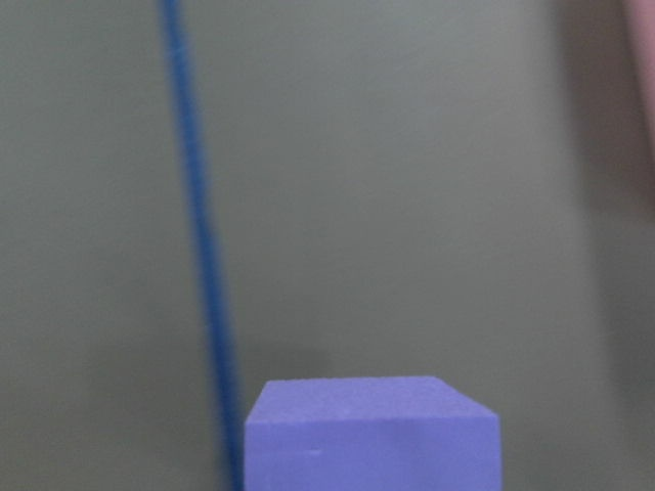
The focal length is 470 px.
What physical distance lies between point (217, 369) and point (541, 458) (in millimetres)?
159

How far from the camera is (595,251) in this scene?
0.246 metres

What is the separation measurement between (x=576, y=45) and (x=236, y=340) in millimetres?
238

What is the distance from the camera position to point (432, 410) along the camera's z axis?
0.393 feet

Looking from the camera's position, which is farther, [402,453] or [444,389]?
[444,389]

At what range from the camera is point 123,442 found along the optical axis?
0.205m

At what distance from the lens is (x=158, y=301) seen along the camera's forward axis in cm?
21.6

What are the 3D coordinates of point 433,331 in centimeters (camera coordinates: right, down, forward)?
(5.1, 4.1, 23.0)

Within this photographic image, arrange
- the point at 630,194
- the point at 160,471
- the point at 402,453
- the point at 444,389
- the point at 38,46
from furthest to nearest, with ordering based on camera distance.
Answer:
the point at 630,194, the point at 38,46, the point at 160,471, the point at 444,389, the point at 402,453

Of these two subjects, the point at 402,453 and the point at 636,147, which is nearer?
the point at 402,453

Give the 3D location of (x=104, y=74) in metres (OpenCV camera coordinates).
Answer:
(-0.107, -0.084, 0.228)

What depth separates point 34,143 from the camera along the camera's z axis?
0.721ft

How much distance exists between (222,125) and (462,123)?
12.2 centimetres

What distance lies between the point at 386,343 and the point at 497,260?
2.78 inches

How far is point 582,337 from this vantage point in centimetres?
23.8

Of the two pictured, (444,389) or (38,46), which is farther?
(38,46)

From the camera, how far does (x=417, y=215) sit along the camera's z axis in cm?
23.7

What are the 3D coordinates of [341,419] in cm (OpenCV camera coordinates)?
(0.3, 4.1, 11.3)

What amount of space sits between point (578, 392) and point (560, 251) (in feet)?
0.231

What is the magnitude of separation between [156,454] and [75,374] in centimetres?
5.0

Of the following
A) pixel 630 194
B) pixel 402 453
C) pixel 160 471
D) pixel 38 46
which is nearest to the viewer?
pixel 402 453

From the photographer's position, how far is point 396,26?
250 millimetres

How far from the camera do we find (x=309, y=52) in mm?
242
